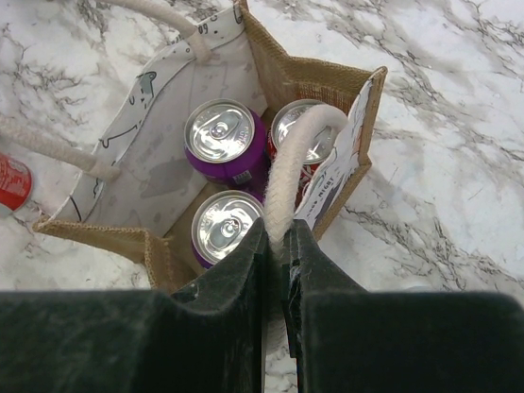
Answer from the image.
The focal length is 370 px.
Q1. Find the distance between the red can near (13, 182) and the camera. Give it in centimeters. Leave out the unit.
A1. 37.0

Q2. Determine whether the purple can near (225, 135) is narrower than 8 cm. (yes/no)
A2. yes

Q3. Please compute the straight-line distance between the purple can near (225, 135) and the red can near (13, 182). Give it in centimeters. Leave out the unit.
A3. 25.2

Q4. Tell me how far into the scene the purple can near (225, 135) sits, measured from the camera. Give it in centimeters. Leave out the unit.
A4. 27.9

